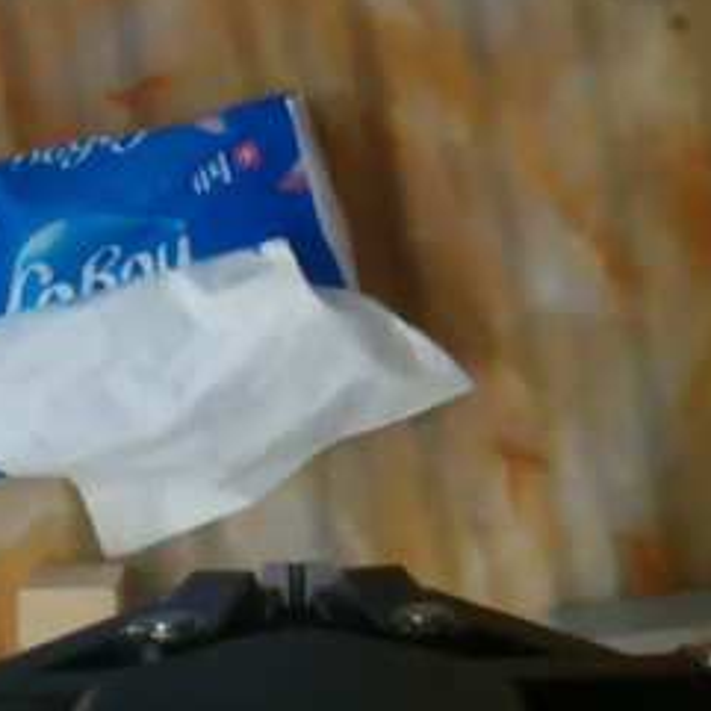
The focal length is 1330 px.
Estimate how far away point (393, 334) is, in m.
0.42
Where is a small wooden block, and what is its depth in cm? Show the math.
Location: (72, 594)
Opposite edges: (19, 610), (122, 602)
Apparent size = √((122 − 19)² + (610 − 602)²) = 103 px
Real size ≈ 3.2 cm
Distance = focal length × real size ÷ apparent size = 1330 × 3.2 ÷ 103 = 41.3 cm
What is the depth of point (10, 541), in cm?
45.1
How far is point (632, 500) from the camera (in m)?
0.46
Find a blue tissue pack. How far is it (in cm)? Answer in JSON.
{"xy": [107, 210], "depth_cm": 40.9}
